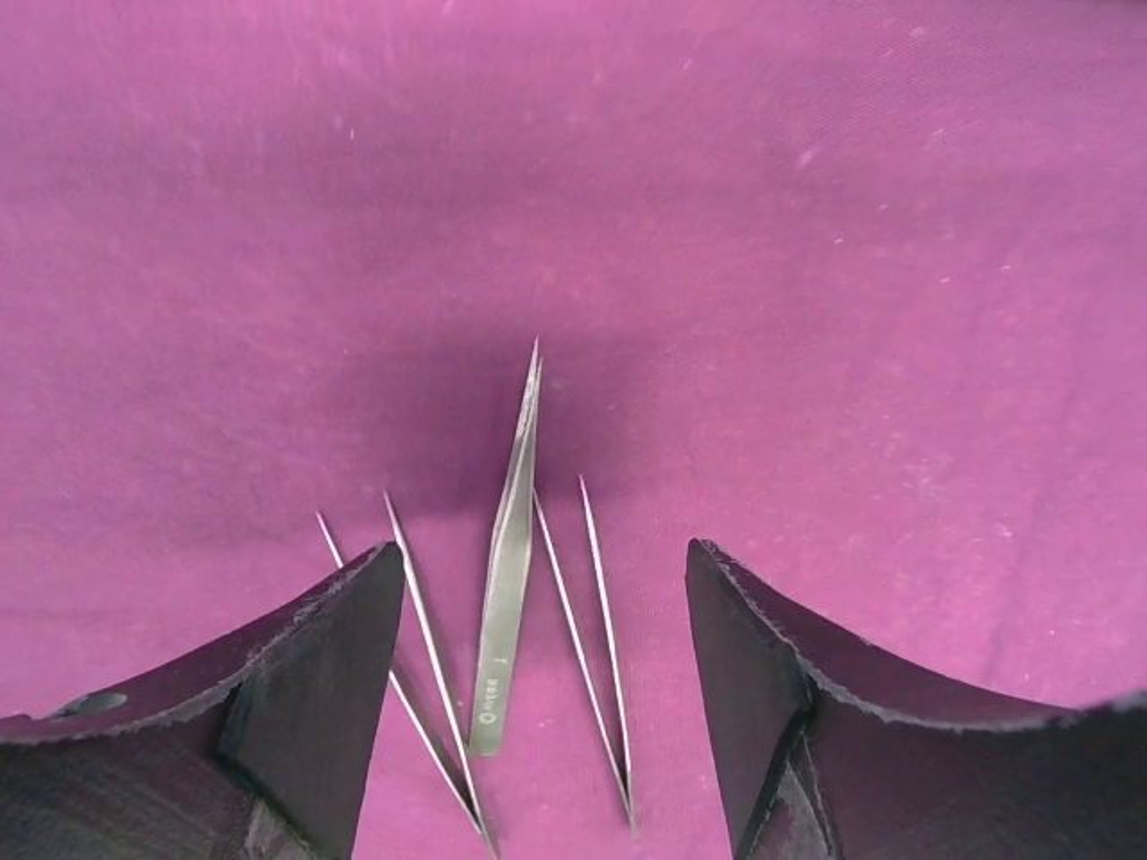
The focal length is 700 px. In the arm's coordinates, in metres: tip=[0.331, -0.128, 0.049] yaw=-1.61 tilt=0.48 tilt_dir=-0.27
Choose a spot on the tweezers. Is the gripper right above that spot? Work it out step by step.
Tweezers: at (511, 541)
Where the gripper would land: (536, 484)
Error right in the picture ≈ -0.006 m
Error up in the picture ≈ -0.016 m
Picture right, in the arm's axes = (cos(yaw), sin(yaw)) = (cos(-1.61), sin(-1.61)) = (-0.039, -0.999)
Picture up, in the arm's axes = (-sin(yaw), cos(yaw)) = (0.999, -0.039)
Move = error right × picture right + error up × picture up = -0.006 × (-0.039, -0.999) + (-0.016) × (0.999, -0.039) = (-0.016, 0.007) m
Target = tip + move = (0.331, -0.128) + (-0.016, 0.007) = (0.315, -0.121) m
Length of the move = √((-0.016)² + 0.007²) = 0.017 m
Lined up (within 0.02 m)? 0.017 < 0.02, so yes
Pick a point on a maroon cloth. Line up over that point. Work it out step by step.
Maroon cloth: at (818, 246)
Where the gripper would land: (536, 484)
Error right in the picture ≈ 0.068 m
Error up in the picture ≈ 0.059 m
Picture right, in the arm's axes = (cos(yaw), sin(yaw)) = (cos(-1.61), sin(-1.61)) = (-0.039, -0.999)
Picture up, in the arm's axes = (-sin(yaw), cos(yaw)) = (0.999, -0.039)
Move = error right × picture right + error up × picture up = 0.068 × (-0.039, -0.999) + 0.059 × (0.999, -0.039) = (0.056, -0.070) m
Target = tip + move = (0.331, -0.128) + (0.056, -0.070) = (0.387, -0.198) m
Length of the move = √(0.056² + (-0.070)²) = 0.090 m
Already lined up (within 0.02 m)? 0.090 ≥ 0.02, so no
